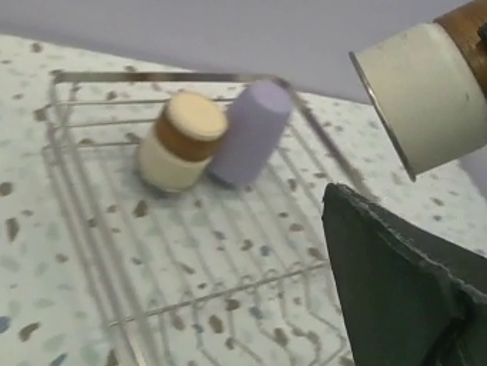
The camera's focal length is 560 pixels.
which way does the lavender cup at (259, 113) move in the image to get to the dish rack at (212, 280), up or down?
down
Looking at this photo, which direction (right or left) should the gripper shift to avoid the lavender cup at (259, 113)?
left
Would the gripper be moving toward the dish rack at (212, 280) if it shifted to the right?
yep
